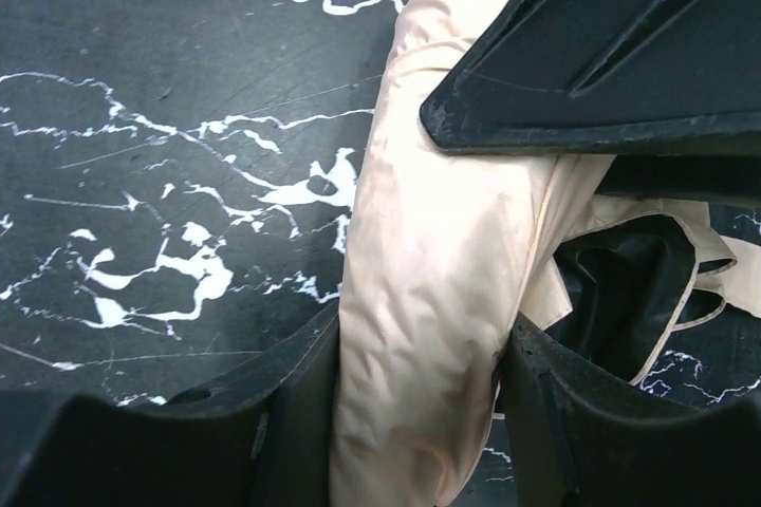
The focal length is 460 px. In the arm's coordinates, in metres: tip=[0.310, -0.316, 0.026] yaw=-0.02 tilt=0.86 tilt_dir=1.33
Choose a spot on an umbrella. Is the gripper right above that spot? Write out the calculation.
Umbrella: pixel (435, 232)
Where the gripper would land: (417, 306)
Offset right in the image ≈ -0.008 m (as if seen from straight overhead; perspective puts the point's pixel right of the landing spot)
Offset up in the image ≈ 0.026 m
Image right, in the arm's axes = (cos(yaw), sin(yaw)) = (cos(-0.02), sin(-0.02)) = (1.000, -0.020)
Image up, in the arm's axes = (-sin(yaw), cos(yaw)) = (0.020, 1.000)
Move = offset right × image right + offset up × image up = -0.008 × (1.000, -0.020) + 0.026 × (0.020, 1.000) = (-0.007, 0.026) m
Goal = tip + move = (0.310, -0.316) + (-0.007, 0.026) = (0.303, -0.290) m
Length of the move = √((-0.007)² + 0.026²) = 0.027 m
Lined up (within 0.02 m)? 0.027 ≥ 0.02, so no
